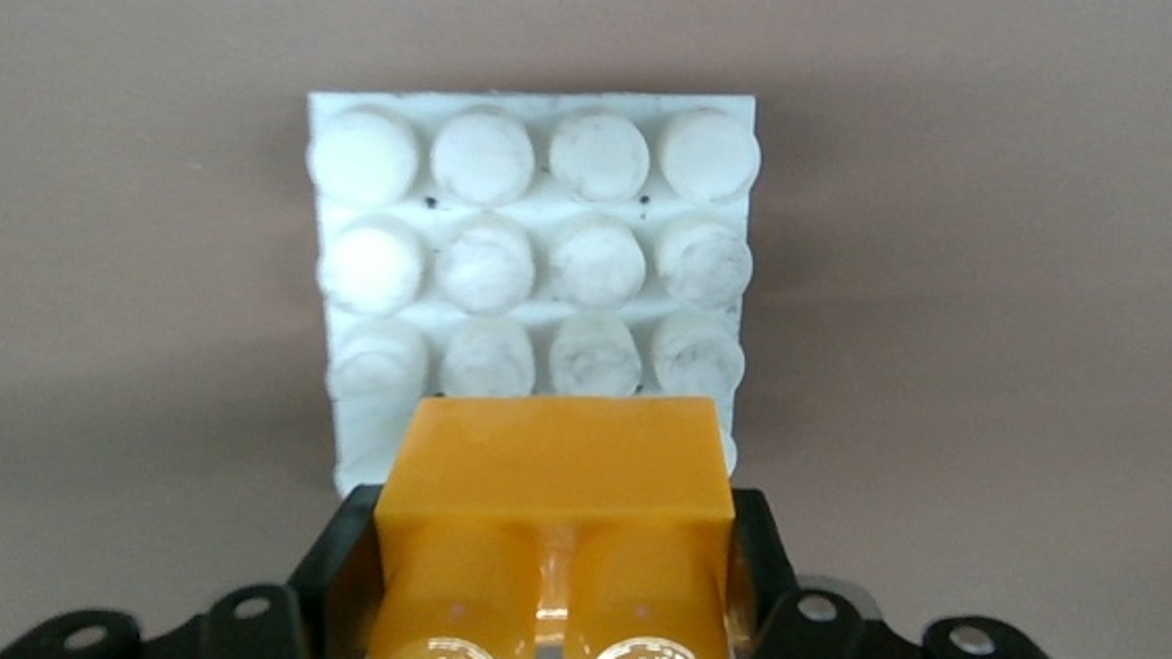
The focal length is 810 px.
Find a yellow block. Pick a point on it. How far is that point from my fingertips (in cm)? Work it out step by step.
Where the fingertips would meet: pixel (558, 525), depth ≈ 16.4 cm
Yellow block: pixel (568, 522), depth ≈ 13.6 cm
Ahead = object depth − fingertip depth = 13.6 − 16.4 = -2.8 cm
Right of the fingertips ≈ 0.3 cm
Down from the fingertips ≈ -1.1 cm
Total distance = √(ahead² + right² + down²) = √((-2.8)² + 0.3² + (-1.1)²) = 3.0 cm
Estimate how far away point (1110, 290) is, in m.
0.288
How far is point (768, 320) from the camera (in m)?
0.274
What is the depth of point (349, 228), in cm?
22.8
